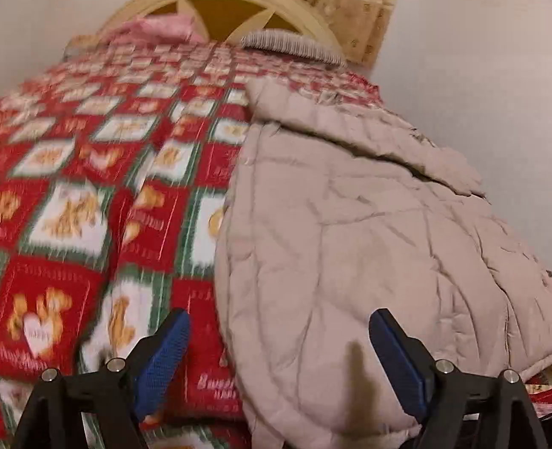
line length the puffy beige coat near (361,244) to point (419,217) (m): 0.091
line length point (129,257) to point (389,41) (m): 2.136
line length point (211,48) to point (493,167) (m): 1.598
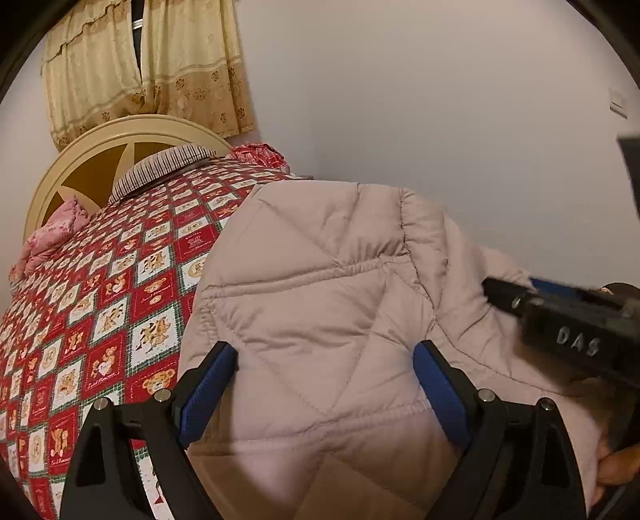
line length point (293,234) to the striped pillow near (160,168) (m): 1.210
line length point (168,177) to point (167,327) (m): 1.087
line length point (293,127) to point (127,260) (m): 1.564
